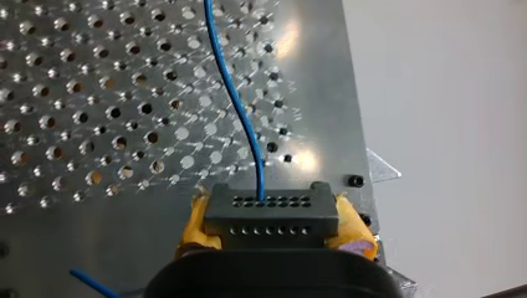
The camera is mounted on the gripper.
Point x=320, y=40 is 3.8 centimeters above the table.
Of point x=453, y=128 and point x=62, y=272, point x=453, y=128 is lower.
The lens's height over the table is 30.1 centimeters.
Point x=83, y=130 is 4.1 centimeters above the table.
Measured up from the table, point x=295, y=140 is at 3.9 centimeters.
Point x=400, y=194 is 0.0 centimeters above the table.
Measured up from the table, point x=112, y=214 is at 4.2 centimeters.
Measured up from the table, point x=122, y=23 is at 3.9 centimeters.
